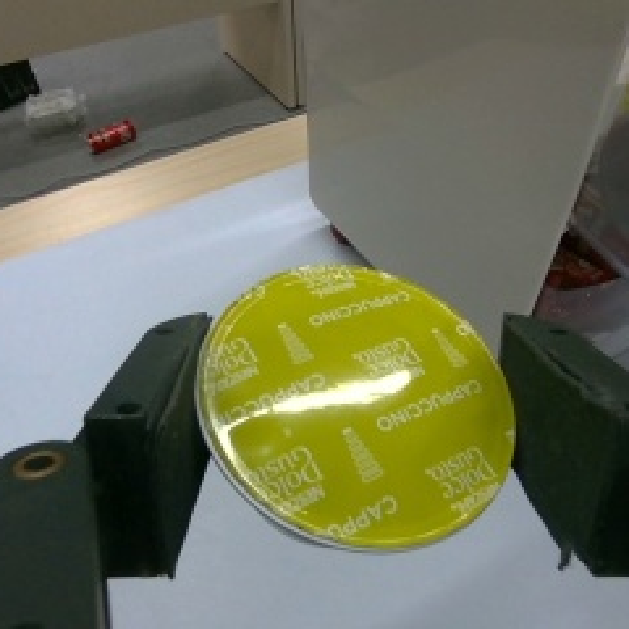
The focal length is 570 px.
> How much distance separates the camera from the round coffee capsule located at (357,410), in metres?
0.088 m
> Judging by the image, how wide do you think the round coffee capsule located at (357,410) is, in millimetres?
50 mm
